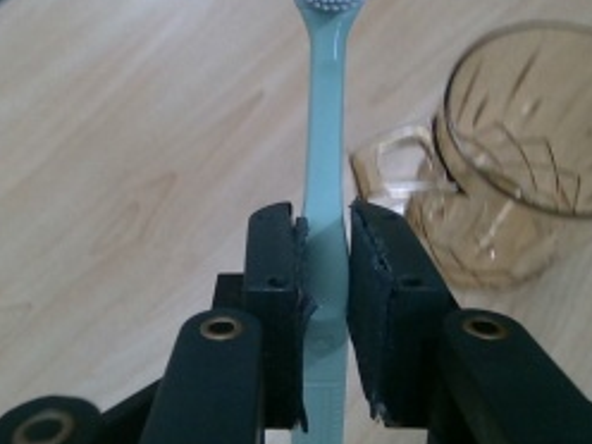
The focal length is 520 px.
### Could you check which is nearer to the camera, the spot at pixel <111, 261> or the pale blue toothbrush located at <325, 134>?
the pale blue toothbrush located at <325, 134>

### From the camera's point of view, which is nearer: the spot at pixel <218, 430> or the spot at pixel <404, 318>?
the spot at pixel <218, 430>

### How far away does the spot at pixel <409, 122> sit from the point where this was shot? Roughly is fine.
approximately 30 centimeters

### How far is it from the pale blue toothbrush located at <325, 134> over to the spot at pixel <111, 261>? Roughly is fine.
approximately 19 centimeters

### Find the depth of the spot at pixel <144, 91>. Roughly is fine.
approximately 31 centimeters

### Which one's further back, the spot at pixel <10, 311> or the spot at pixel <426, 404>?
the spot at pixel <10, 311>

### The spot at pixel <404, 318> and the spot at pixel <10, 311>: distance? Roughly is fine.
approximately 24 centimeters

